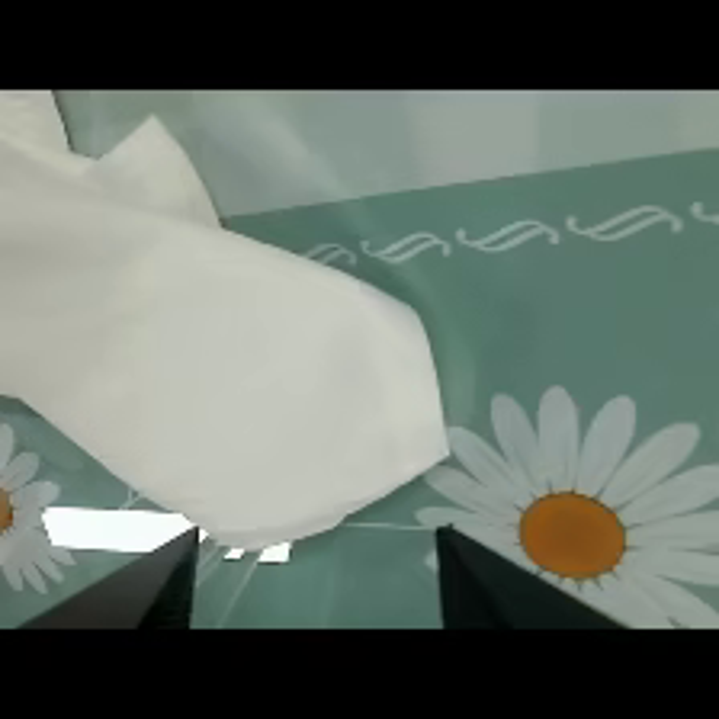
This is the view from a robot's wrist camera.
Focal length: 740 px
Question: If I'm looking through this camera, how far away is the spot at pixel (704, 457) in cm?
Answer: 25.8 centimetres

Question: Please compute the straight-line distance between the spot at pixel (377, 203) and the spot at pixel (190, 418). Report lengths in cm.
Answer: 13.1 centimetres

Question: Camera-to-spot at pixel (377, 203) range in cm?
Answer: 27.0 centimetres

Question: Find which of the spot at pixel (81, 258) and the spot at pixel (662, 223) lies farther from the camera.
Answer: the spot at pixel (81, 258)

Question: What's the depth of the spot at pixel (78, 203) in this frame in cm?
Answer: 31.9 centimetres

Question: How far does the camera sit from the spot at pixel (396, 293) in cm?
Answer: 28.2 centimetres

